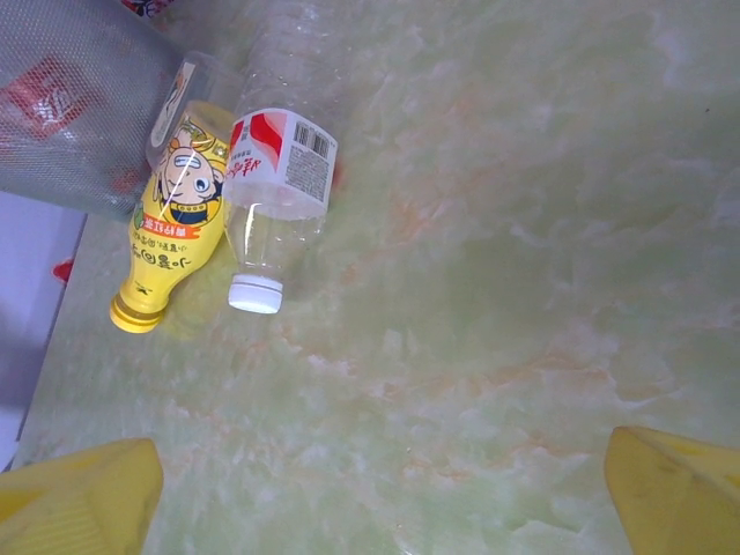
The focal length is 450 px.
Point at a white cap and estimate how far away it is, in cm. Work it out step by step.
Pixel: (252, 294)
Opposite edges: (229, 289), (281, 299)
Apparent size = sqrt((281 - 229)^2 + (299 - 289)^2) = 53 px
Real size ≈ 3.2 cm
Distance = focal length * real size / apparent size = 450 * 3.2 / 53 = 27.2 cm
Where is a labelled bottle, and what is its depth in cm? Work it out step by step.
Pixel: (283, 143)
Opposite edges: (231, 147), (334, 161)
Apparent size = sqrt((334 - 231)^2 + (161 - 147)^2) = 104 px
Real size ≈ 6.5 cm
Distance = focal length * real size / apparent size = 450 * 6.5 / 104 = 28.1 cm
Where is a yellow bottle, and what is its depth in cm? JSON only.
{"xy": [176, 228], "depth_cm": 33.6}
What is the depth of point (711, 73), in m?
0.179
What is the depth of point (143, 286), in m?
0.376
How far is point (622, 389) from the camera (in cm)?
17.2
